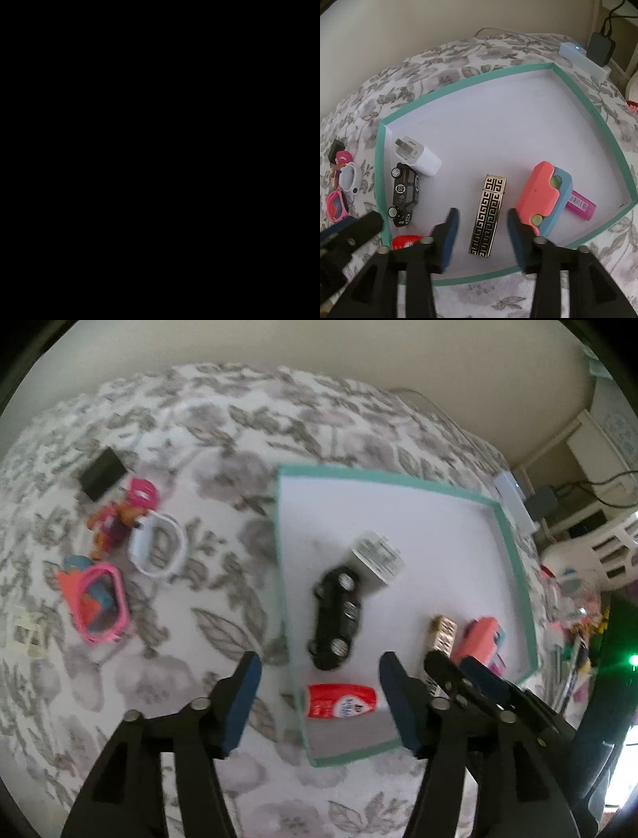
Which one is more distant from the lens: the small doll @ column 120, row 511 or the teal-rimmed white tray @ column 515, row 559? The teal-rimmed white tray
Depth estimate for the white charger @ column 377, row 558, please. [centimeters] 16.5 centimeters
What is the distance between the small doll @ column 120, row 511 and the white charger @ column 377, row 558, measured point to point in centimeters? 21.3 centimeters
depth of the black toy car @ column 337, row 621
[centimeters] 16.0 centimeters
